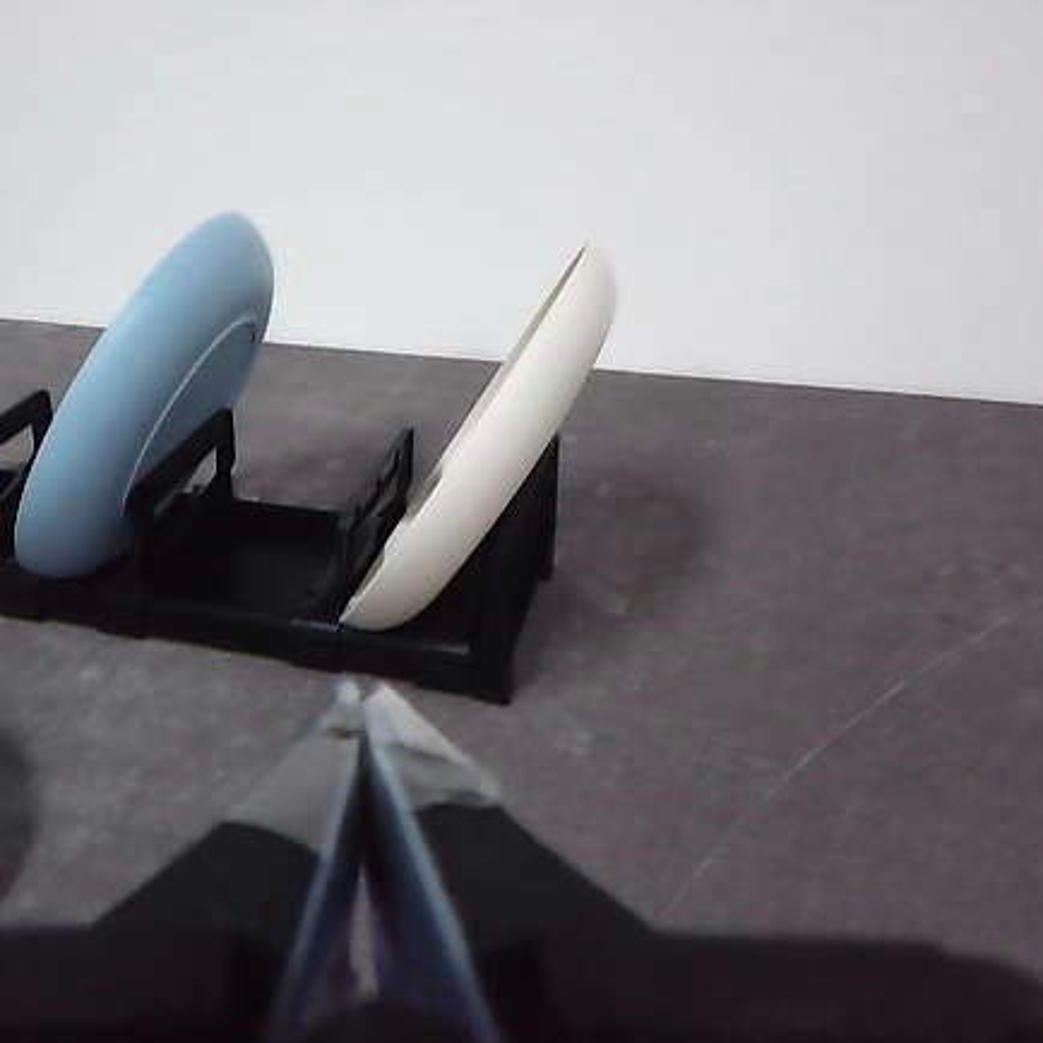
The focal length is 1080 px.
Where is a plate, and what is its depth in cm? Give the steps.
Position in the image: (171, 361)
Endpoints: (22, 566), (263, 242)
Size in pixels = sqrt((263 - 22)^2 + (566 - 242)^2) = 404 px
True size ≈ 18.2 cm
Distance = focal length * true size / size in pixels = 1080 * 18.2 / 404 = 48.7 cm
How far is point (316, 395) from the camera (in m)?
0.78
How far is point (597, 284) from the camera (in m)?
0.42
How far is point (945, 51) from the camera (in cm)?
66.4
